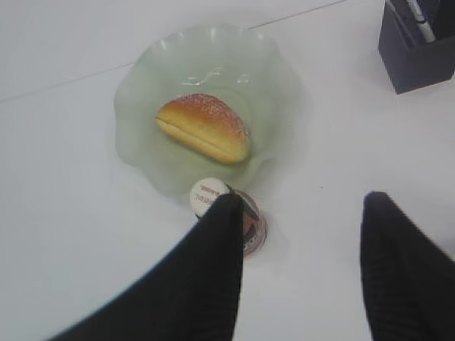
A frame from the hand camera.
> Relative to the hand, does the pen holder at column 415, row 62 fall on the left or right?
Right.
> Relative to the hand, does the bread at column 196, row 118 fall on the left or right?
Left.
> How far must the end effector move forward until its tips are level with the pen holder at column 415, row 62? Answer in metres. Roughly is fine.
0.41 metres.
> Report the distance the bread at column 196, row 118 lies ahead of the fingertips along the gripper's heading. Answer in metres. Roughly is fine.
0.39 metres.
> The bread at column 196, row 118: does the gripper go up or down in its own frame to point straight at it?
Down.
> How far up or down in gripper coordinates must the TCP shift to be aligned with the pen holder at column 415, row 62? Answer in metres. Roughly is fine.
Down: 0.08 metres.
